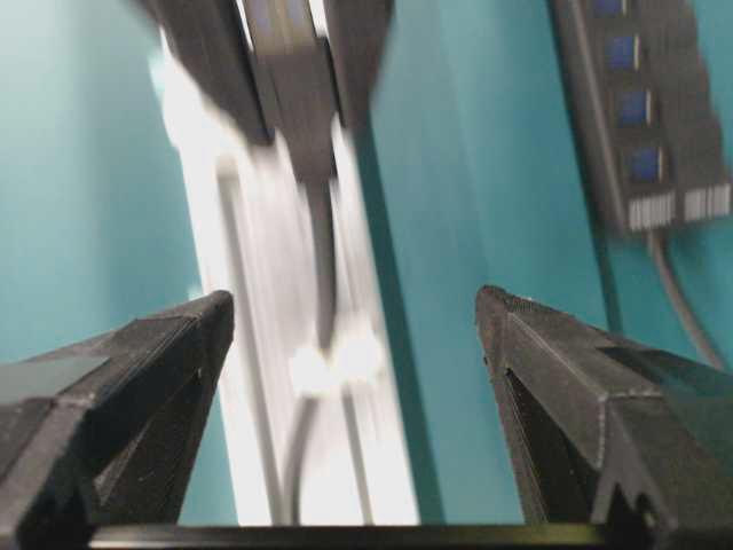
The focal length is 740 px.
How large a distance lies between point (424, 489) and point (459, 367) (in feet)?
0.154

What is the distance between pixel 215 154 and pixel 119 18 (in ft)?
0.275

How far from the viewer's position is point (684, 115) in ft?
0.908

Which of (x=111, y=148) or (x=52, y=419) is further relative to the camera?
(x=111, y=148)

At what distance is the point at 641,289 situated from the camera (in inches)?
11.19

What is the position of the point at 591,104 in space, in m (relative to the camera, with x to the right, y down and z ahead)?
(0.086, -0.068, 0.278)

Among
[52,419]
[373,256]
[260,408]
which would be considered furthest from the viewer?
[373,256]

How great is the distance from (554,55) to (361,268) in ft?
0.390

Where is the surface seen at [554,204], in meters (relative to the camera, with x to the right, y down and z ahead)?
(0.074, -0.031, 0.287)

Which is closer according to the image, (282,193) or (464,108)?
(282,193)

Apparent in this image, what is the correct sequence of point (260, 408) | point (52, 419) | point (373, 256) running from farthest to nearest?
point (373, 256), point (260, 408), point (52, 419)

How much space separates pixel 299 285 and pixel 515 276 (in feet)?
0.277

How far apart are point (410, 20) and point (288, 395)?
0.154 meters

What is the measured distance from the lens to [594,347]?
106 mm

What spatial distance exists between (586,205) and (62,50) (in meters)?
0.213

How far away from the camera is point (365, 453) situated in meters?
0.252

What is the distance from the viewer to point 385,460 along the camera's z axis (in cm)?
25.1

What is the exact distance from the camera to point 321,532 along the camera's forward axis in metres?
0.070

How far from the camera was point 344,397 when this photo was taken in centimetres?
25.2

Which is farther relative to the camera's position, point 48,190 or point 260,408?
point 48,190

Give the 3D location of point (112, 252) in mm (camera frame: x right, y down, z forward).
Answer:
(-95, -13, 283)

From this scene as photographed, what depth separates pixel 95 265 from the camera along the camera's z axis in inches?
11.12

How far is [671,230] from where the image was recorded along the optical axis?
0.272m
